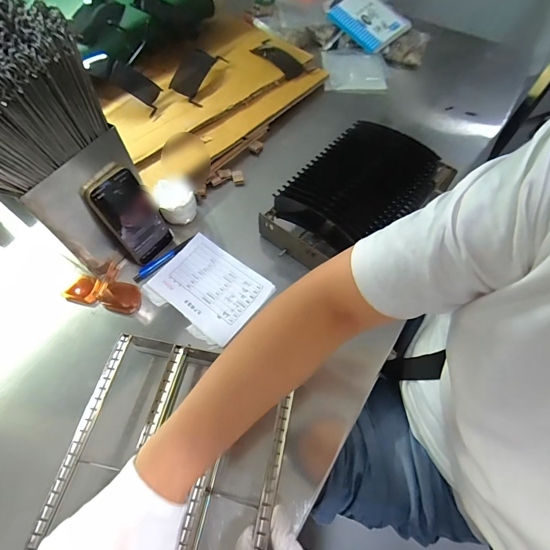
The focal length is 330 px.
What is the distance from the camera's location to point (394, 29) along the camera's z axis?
2.857 feet

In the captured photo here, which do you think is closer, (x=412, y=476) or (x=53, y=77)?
(x=53, y=77)

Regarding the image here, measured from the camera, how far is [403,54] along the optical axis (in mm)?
855

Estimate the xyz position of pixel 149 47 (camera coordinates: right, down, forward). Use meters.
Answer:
(-0.289, -0.521, 0.750)

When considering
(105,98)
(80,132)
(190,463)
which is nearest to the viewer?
(190,463)

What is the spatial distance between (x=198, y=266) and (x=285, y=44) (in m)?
0.695

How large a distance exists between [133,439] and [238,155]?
0.549m

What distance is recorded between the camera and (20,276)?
73.6 centimetres

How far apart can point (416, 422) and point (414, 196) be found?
0.342 metres

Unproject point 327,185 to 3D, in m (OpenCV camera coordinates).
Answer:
(0.078, -0.134, 0.495)

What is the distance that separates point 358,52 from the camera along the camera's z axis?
0.874m

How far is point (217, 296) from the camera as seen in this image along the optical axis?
1.738 feet

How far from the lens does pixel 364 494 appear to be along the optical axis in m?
0.438

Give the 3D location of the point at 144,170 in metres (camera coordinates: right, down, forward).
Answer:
(-0.251, -0.201, 0.630)

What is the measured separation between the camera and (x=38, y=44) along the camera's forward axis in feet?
1.012

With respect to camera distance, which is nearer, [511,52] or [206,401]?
[206,401]

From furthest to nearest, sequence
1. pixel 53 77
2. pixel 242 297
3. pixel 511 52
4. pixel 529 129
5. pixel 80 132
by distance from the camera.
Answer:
pixel 511 52 → pixel 529 129 → pixel 242 297 → pixel 80 132 → pixel 53 77

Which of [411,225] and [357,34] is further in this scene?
[357,34]

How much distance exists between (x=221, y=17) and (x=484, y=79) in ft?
2.769

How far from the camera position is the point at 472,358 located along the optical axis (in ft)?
0.869

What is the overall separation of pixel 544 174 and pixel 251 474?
1.387 feet

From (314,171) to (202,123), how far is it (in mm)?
328

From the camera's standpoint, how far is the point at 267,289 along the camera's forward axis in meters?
0.525
